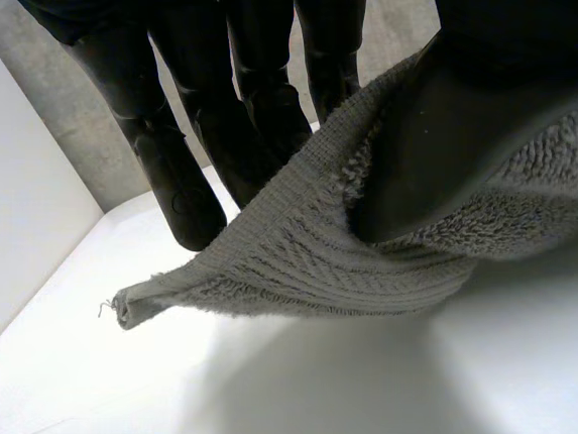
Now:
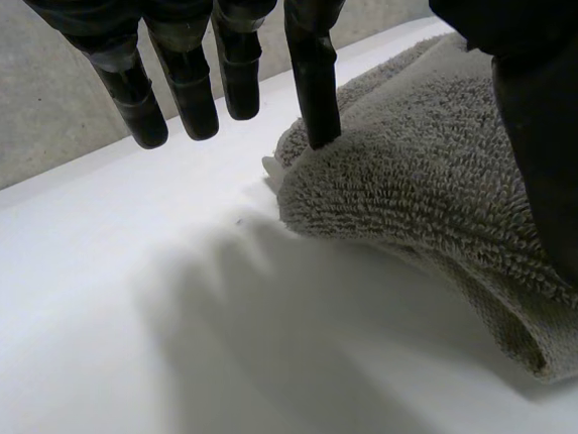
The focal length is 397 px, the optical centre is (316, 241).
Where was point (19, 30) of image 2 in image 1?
out of view
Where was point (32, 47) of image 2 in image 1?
out of view
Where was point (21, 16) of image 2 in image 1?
out of view
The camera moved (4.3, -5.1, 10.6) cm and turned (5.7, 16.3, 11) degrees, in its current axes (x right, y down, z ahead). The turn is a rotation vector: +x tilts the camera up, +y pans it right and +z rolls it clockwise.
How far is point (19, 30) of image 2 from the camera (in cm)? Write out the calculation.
In image 1: out of view, so can't triangulate
Depth by eye ≈ 48.0 cm
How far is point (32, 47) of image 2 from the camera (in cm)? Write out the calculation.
In image 1: out of view, so can't triangulate
Depth by eye ≈ 49.0 cm
